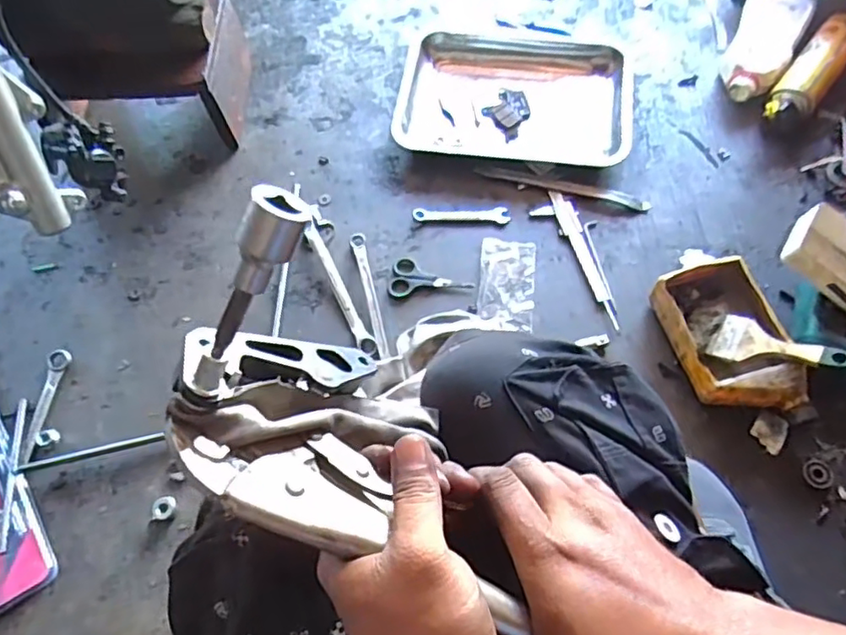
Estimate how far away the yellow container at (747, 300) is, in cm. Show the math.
Edges: (708, 261), (786, 411)
Real size ≈ 20.8 cm
Apparent size = √((786 − 708)² + (411 − 261)²) = 169 px
Focal length ≈ 630 px
Distance = focal length × real size ÷ apparent size = 630 × 20.8 ÷ 169 = 77.5 cm
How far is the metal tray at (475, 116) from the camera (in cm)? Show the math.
Edges: (399, 87), (632, 107)
Real size ≈ 37.2 cm
Apparent size = √((632 − 399)² + (107 − 87)²) = 234 px
Distance = focal length × real size ÷ apparent size = 630 × 37.2 ÷ 234 = 100.2 cm
